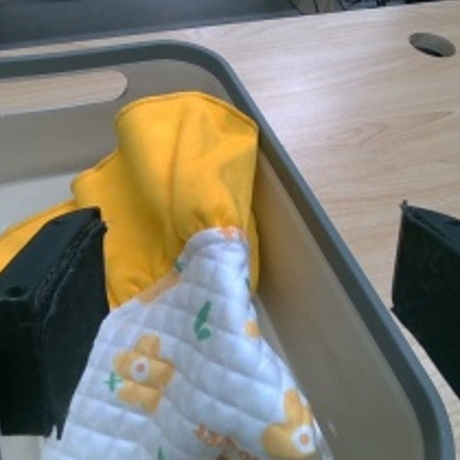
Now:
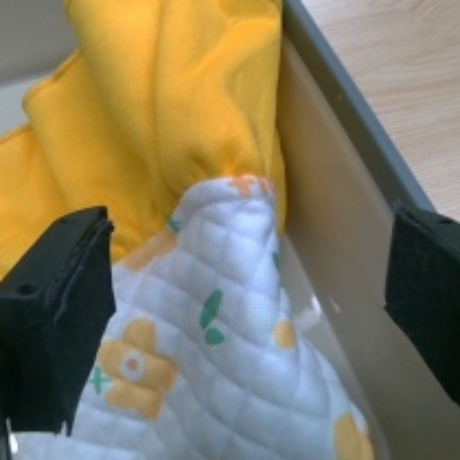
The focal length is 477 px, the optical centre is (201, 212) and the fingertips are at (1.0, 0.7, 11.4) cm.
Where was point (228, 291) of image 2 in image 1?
[215, 301]
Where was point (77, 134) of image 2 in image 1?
[110, 207]
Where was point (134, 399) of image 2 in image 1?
[139, 396]
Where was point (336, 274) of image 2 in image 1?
[298, 334]
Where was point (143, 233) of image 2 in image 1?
[154, 276]
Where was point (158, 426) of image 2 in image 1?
[157, 415]
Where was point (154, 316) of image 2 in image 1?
[159, 331]
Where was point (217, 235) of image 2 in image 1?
[209, 265]
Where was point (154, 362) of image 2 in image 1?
[157, 365]
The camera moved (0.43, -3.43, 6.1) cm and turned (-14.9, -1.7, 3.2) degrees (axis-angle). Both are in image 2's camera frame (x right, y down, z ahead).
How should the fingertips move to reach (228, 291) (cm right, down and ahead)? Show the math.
Same point in image 1: (215, 301)
Lens distortion: small
Corrected for the turn = (215, 301) rotated by (14.9, 1.7, -3.2) degrees = (230, 175)
Disparity in y = 175 - 291 = -116 px
Pixels from centre = 175 - 212 = -37 px
Depth = (focal length * move down - pixels from centre * move ahead) / disparity = (477 * (-3.43) - (-37) * 6.1) / (-116) = (-1636.11 - (-225.7)) / (-116) = -1410.41 / (-116) = 12.2 cm
Right of the camera = (x - centre x) * depth / focal length = (228 - 201) * 12.2 / 477 = 0.7 cm
Down from the camera = (y - centre y) * depth / focal length = (291 - 212) * 12.2 / 477 = 2.0 cm
From the fingertips = (right, down, depth) - fingertips = (0.7, 2.0, 12.2) - (1.0, 0.7, 11.4) = (-0.3, 1.3, 0.8) cm
Between the fingers? maybe
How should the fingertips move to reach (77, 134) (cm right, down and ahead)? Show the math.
Same point in image 1: (110, 207)
Lens distortion: small
Corrected for the turn = (110, 207) rotated by (14.9, 1.7, -3.2) degrees = (118, 85)
Disparity in y = 85 - 134 = -49 px
Pixels from centre = 85 - 212 = -127 px
Depth = (focal length * move down - pixels from centre * move ahead) / disparity = (477 * (-3.43) - (-127) * 6.1) / (-49) = (-1636.11 - (-774.7)) / (-49) = -861.41 / (-49) = 17.6 cm
Right of the camera = (x - centre x) * depth / focal length = (77 - 201) * 17.6 / 477 = -4.6 cm
Down from the camera = (y - centre y) * depth / focal length = (134 - 212) * 17.6 / 477 = -2.9 cm
From the fingertips = (right, down, depth) - fingertips = (-4.6, -2.9, 17.6) - (1.0, 0.7, 11.4) = (-5.6, -3.6, 6.2) cm
Between the fingers? no
